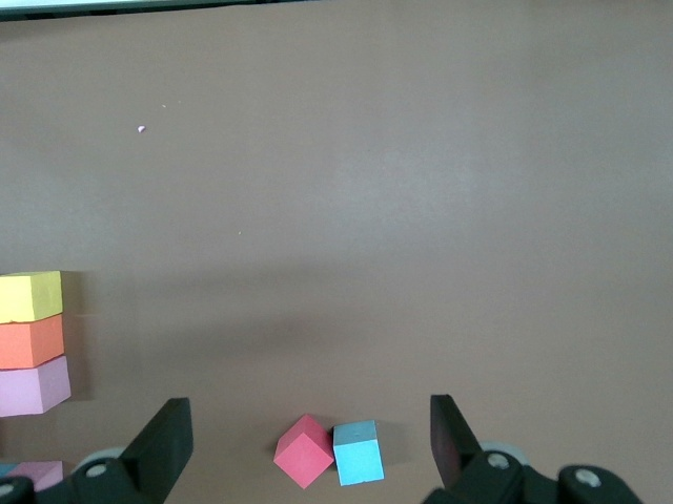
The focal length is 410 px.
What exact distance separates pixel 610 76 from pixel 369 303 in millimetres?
477

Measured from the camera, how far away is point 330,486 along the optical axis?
61.7 cm

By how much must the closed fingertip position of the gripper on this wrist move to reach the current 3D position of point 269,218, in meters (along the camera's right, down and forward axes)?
(-0.089, -0.110, 0.424)

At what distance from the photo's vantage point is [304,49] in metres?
0.572

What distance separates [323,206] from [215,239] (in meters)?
0.164

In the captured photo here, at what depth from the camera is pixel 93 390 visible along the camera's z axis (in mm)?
604

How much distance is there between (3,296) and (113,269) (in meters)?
0.131

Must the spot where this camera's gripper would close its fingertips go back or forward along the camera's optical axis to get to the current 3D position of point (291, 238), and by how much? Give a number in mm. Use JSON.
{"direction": "forward", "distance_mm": 427}

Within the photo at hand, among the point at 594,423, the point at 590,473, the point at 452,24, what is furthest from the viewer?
the point at 594,423

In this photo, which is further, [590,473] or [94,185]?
[94,185]

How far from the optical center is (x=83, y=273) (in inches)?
23.28

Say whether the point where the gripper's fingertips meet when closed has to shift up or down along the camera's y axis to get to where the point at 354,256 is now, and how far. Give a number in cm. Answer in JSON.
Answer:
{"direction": "up", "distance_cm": 5.5}

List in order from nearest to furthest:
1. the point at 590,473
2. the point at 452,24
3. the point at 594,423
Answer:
the point at 590,473
the point at 452,24
the point at 594,423

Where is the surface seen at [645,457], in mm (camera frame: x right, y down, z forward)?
(469, 312, 618)

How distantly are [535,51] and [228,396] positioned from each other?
67.2 cm

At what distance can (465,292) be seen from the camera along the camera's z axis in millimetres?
598

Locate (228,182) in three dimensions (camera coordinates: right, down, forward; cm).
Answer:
(-15.9, -10.3, 58.4)

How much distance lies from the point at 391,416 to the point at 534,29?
1.965ft

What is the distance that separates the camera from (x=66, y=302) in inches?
23.41

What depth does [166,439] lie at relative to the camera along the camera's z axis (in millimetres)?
127

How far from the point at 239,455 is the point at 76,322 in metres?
0.313

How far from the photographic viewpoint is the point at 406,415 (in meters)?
0.610

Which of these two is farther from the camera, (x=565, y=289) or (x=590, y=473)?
(x=565, y=289)

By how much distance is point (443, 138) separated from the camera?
58.2cm

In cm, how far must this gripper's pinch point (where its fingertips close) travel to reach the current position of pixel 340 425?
48.8

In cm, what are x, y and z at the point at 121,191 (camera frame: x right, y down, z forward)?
(-31.4, -9.0, 58.3)
